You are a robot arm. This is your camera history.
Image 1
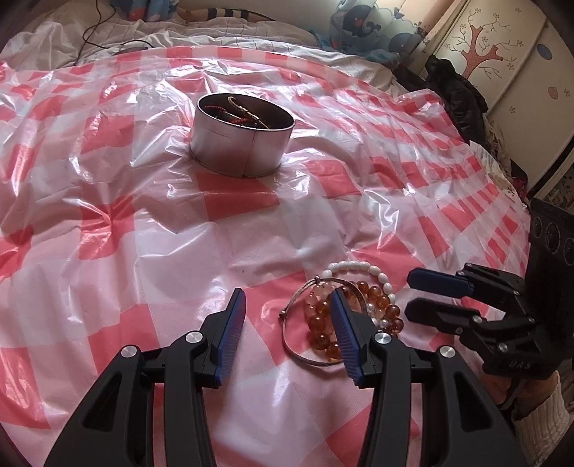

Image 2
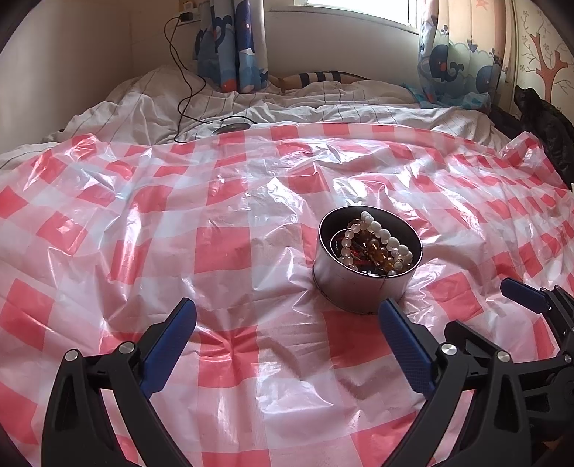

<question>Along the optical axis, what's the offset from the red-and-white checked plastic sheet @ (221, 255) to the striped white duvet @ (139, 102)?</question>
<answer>Roughly 0.222 m.</answer>
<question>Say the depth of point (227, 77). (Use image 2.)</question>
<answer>Roughly 0.631 m.</answer>
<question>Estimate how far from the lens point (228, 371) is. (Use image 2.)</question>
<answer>Roughly 0.151 m.</answer>
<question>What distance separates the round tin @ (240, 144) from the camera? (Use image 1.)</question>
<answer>Roughly 0.173 m.</answer>
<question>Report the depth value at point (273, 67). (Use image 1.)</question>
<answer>Roughly 0.401 m.</answer>
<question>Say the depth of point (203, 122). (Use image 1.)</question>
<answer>Roughly 0.164 m.</answer>
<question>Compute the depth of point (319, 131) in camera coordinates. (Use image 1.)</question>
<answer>Roughly 0.279 m.</answer>
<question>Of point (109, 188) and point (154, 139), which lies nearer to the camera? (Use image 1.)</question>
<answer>Point (109, 188).</answer>
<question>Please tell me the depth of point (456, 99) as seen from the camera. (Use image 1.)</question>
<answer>Roughly 0.644 m.</answer>
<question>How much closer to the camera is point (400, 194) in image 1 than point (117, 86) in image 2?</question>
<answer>0.206 m.</answer>
